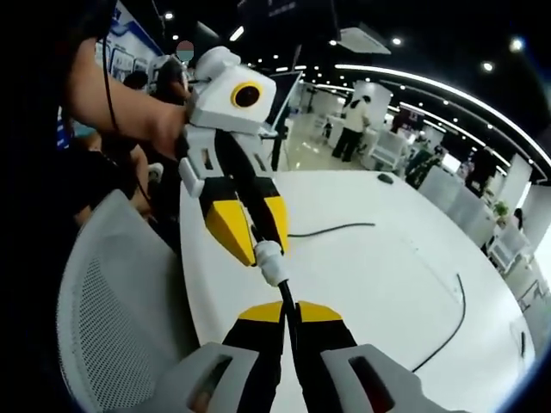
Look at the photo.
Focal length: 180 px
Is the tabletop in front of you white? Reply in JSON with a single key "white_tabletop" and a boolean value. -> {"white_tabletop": true}
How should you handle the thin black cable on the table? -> Grip it gently and move it slowly, without pulling it taut or bending it sharply.
How far apart, point to point, are the spot at (347, 89) and the point located at (269, 261)? -> approx. 6463 millimeters
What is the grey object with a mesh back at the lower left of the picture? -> It is a chair.
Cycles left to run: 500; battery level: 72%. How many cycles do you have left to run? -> 500 cycles
Is the spot at (347, 89) nearer to the point the photo was taken from than the spot at (270, 123)? -> no
In this picture, how far from the camera is the point located at (269, 261)? -> approx. 121 millimeters
